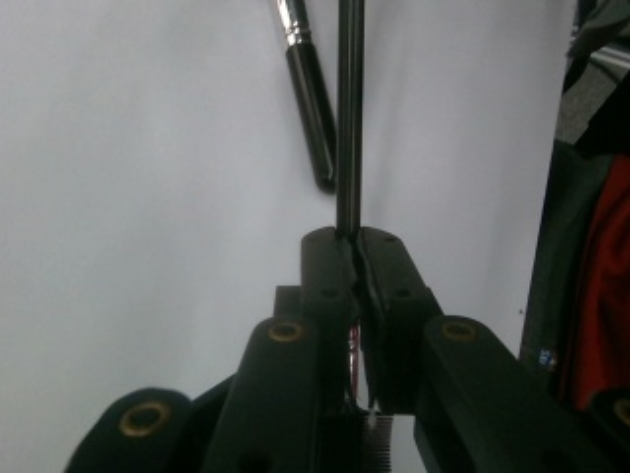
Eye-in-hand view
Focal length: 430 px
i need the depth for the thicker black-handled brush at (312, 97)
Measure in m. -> around 0.209m
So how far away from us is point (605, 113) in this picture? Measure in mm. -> around 442mm
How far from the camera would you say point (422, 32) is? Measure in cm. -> around 24.8cm
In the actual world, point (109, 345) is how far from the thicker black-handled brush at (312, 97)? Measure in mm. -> around 146mm
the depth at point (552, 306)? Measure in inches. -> around 11.0in
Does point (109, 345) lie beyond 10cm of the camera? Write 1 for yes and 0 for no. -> 1
